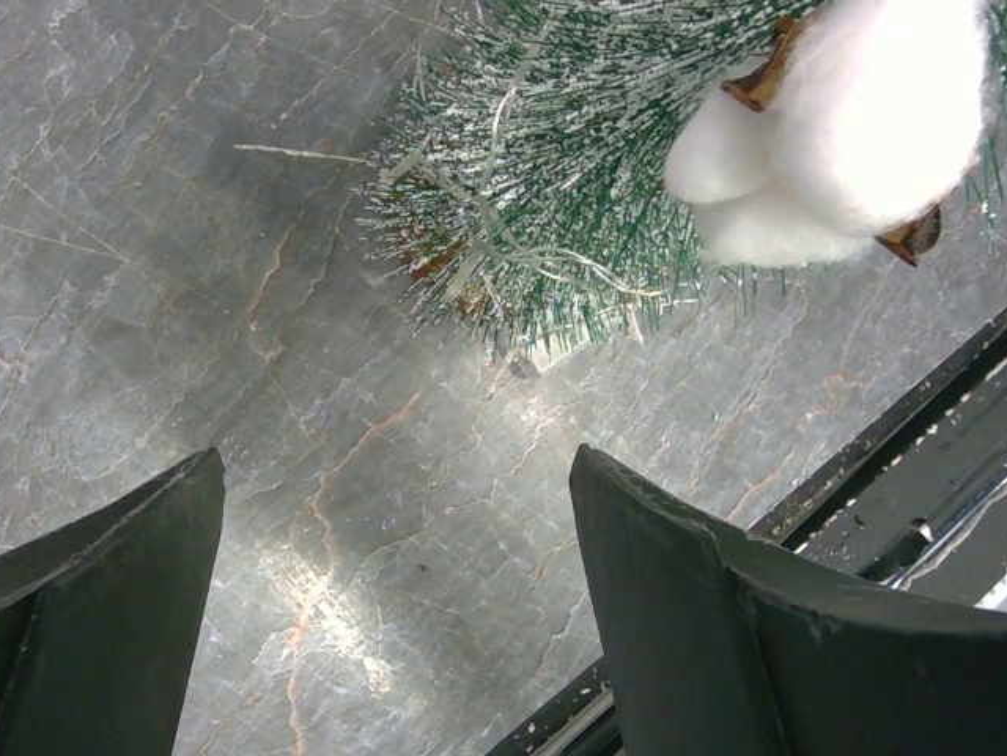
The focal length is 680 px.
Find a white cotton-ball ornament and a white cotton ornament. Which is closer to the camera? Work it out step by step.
White cotton-ball ornament: pixel (718, 161), depth: about 11.3 cm
White cotton ornament: pixel (875, 109), depth: about 8.9 cm
Comparison: 8.9 < 11.3
Closer to the camera: white cotton ornament
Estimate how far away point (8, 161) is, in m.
0.30
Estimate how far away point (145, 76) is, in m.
0.32
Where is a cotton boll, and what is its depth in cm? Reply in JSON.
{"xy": [760, 229], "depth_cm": 11.9}
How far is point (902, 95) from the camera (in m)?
0.09
